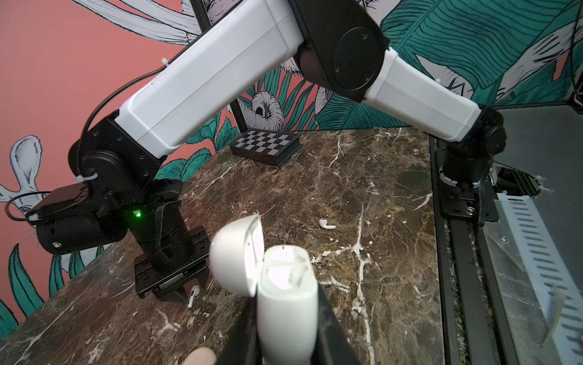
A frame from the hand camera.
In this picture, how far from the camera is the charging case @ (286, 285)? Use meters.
Around 0.070 meters.
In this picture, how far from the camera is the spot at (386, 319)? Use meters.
Around 0.263 meters.
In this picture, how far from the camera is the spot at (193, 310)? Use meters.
Around 0.340 meters.
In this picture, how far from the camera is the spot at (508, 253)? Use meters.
Around 0.280 meters.
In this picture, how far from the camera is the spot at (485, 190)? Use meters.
Around 0.356 meters.
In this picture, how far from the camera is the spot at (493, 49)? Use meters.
Around 0.494 meters.
